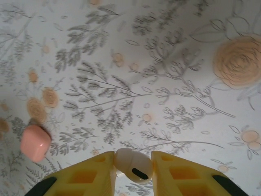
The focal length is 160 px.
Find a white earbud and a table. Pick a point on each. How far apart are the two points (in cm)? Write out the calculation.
White earbud: pixel (131, 163), depth ≈ 8.2 cm
Table: pixel (183, 61), depth ≈ 14.0 cm
Difference across the image ≈ 8.0 cm
Depth difference = 14.0 - 8.2 = 5.8 cm
Straight-line distance = √(difference across the image² + depth difference²) = √(8.0² + 5.8²) = 9.9 cm
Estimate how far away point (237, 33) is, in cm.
11.9
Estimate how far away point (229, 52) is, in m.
0.125
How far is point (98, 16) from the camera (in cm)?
15.7
